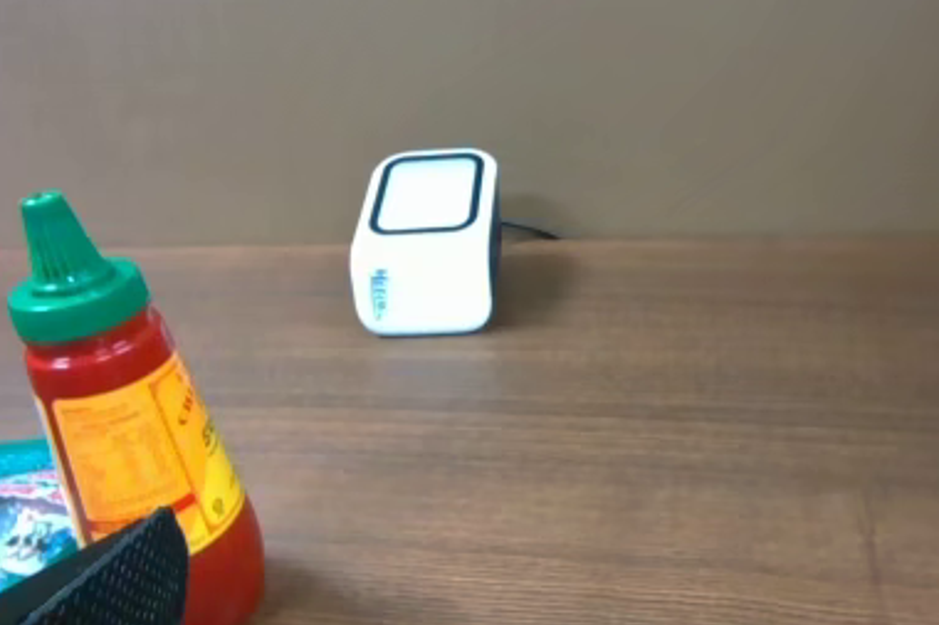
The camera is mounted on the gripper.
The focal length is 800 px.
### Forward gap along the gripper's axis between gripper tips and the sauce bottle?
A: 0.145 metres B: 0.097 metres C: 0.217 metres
A

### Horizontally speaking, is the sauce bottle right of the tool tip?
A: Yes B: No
B

